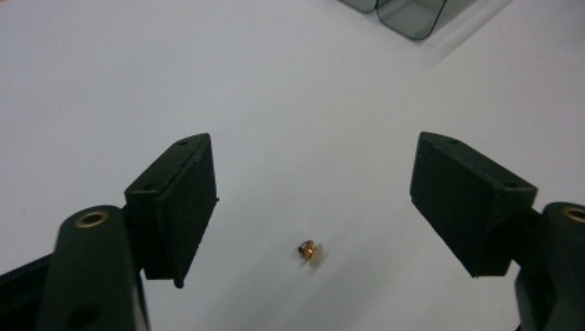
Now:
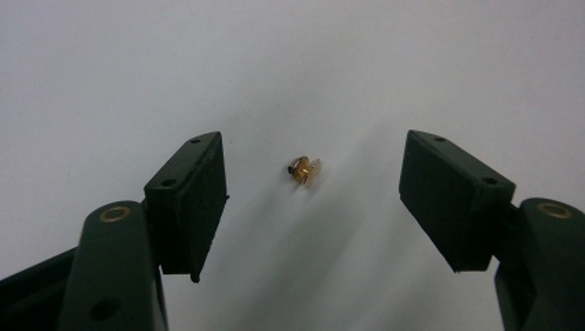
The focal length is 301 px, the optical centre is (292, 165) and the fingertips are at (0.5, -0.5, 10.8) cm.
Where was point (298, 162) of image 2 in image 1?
[306, 244]
